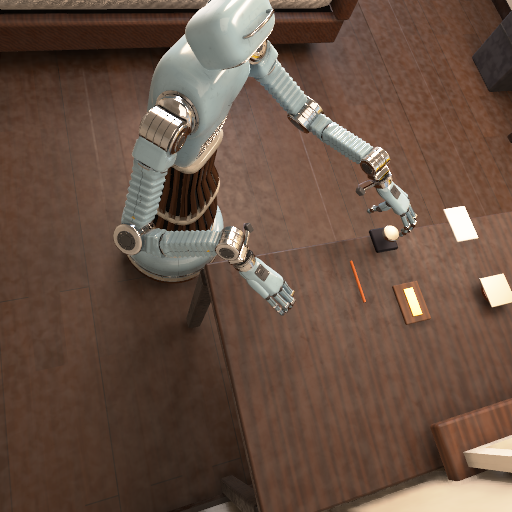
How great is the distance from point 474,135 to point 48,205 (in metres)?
2.672

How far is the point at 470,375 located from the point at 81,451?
153.4 cm

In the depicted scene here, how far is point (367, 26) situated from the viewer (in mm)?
3096

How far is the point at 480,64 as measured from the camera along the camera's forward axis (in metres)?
3.138

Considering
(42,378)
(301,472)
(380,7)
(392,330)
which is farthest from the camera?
(380,7)

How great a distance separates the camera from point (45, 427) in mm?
1806

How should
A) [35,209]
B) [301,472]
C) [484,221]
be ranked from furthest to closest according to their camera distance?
[35,209] > [484,221] > [301,472]

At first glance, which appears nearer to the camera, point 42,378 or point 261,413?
point 261,413

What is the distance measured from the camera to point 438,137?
9.385ft

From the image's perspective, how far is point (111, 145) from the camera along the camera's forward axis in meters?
2.333

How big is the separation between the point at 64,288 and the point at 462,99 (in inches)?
111.09

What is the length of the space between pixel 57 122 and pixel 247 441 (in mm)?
1931

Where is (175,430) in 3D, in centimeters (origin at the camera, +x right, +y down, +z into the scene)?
(-35.1, 76.2, 190.6)

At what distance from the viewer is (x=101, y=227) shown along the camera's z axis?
216.0cm

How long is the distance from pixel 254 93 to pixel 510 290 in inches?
71.53

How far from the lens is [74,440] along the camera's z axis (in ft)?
5.945

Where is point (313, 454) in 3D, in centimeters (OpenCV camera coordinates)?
(16.7, 57.5, 126.5)

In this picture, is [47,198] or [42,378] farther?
[47,198]

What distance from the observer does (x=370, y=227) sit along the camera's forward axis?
2498 millimetres

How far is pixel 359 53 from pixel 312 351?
2.388 meters

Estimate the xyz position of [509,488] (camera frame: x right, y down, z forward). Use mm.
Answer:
(623, 572, 1074)

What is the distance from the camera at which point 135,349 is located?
199.1 cm

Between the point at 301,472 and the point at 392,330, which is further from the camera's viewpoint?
the point at 392,330
